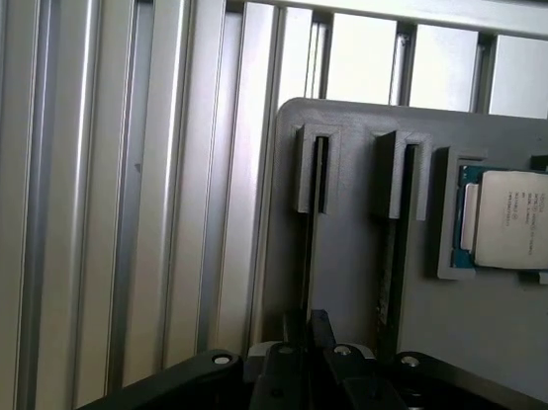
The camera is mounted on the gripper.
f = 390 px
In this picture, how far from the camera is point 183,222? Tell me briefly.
178 mm, roughly.
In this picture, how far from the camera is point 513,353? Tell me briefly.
182 mm, roughly.
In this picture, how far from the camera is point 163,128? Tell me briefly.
176 mm, roughly.
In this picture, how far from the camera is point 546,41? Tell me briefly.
187 mm, roughly.
